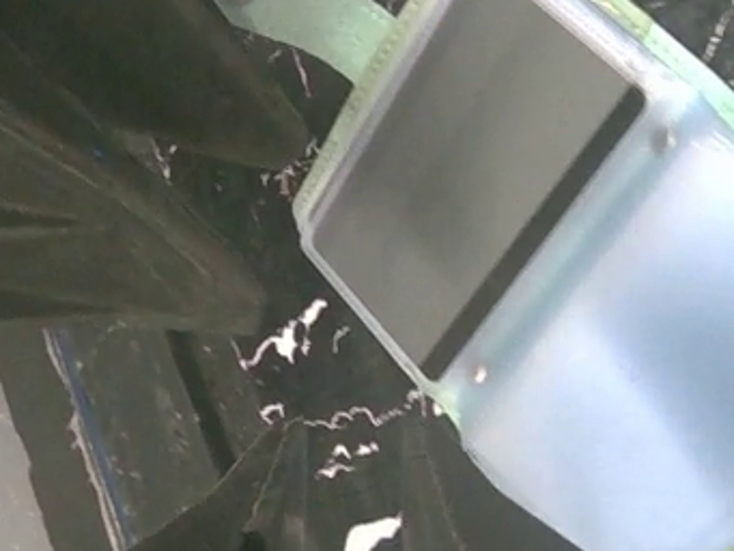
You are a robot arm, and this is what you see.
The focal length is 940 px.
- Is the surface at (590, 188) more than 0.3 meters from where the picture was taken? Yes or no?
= No
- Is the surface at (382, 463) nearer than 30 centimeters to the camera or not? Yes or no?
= Yes
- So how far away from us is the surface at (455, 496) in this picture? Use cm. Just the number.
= 10.5
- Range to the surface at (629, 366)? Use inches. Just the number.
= 7.7
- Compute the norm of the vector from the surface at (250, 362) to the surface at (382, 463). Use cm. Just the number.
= 6.1
